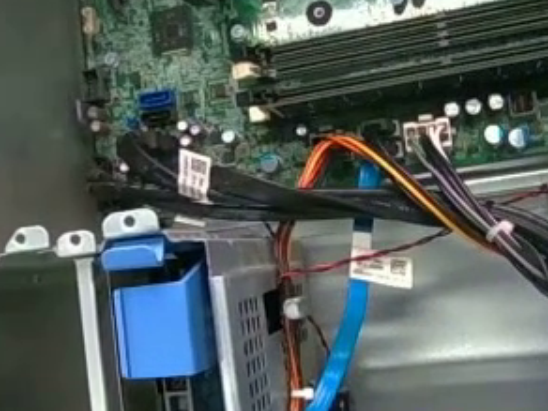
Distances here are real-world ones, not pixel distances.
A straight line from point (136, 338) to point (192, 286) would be 0.022 meters long.
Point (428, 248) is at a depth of 0.348 meters.
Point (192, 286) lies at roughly 0.213 meters from the camera.
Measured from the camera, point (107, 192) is 0.346 meters away.
